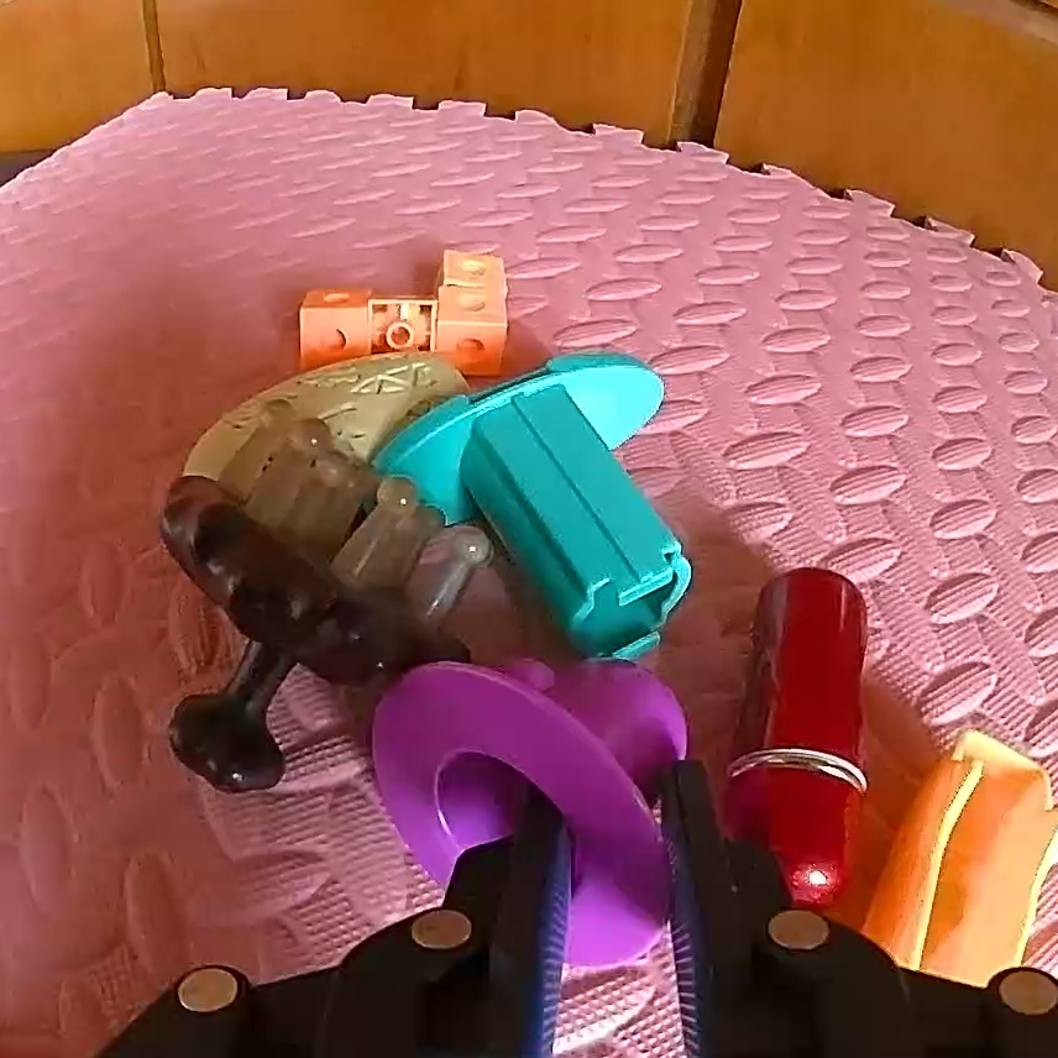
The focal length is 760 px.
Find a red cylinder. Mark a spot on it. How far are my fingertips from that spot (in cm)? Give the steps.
Where the fingertips would meet: at (623, 789), depth ≈ 12.9 cm
Red cylinder: at (794, 790), depth ≈ 12.9 cm
Ahead = object depth − fingertip depth = 12.9 − 12.9 = 0.0 cm
Right of the fingertips ≈ 3.0 cm
Down from the fingertips ≈ 0.1 cm
Total distance = √(ahead² + right² + down²) = √(0.0² + 3.0² + 0.1²) = 3.0 cm
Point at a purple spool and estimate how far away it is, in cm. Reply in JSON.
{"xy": [464, 740], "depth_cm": 10.8}
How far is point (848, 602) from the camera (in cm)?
15.7
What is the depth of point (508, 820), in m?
0.117
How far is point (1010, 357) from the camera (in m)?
0.278
